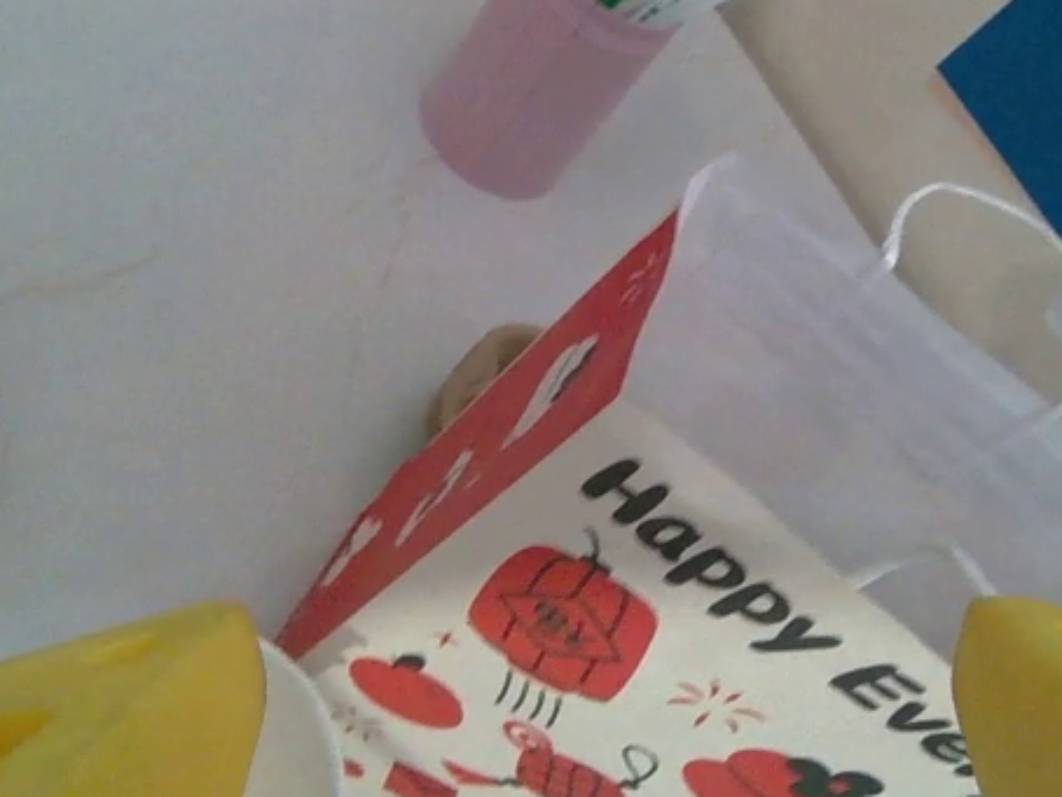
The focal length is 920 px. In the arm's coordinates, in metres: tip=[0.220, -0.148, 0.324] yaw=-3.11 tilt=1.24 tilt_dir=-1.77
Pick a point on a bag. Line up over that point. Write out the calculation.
Bag: at (639, 632)
Going straight down, the gripper lands: below the image
Offset right in the image: about 0.076 m
Offset up in the image: about 0.051 m
Image right, in the arm's axes = (cos(yaw), sin(yaw)) = (cos(-3.11), sin(-3.11)) = (-1.000, -0.032)
Image up, in the arm's axes = (-sin(yaw), cos(yaw)) = (0.032, -1.000)
Move = offset right * image right + offset up * image up = 0.076 * (-1.000, -0.032) + 0.051 * (0.032, -1.000) = (-0.074, -0.053) m
Target = tip + move = (0.220, -0.148) + (-0.074, -0.053) = (0.146, -0.201) m
Distance to move = sqrt((-0.074)^2 + (-0.053)^2) = 0.091 m
Lined up before the move (within 0.02 m)? 0.091 >= 0.02, so no
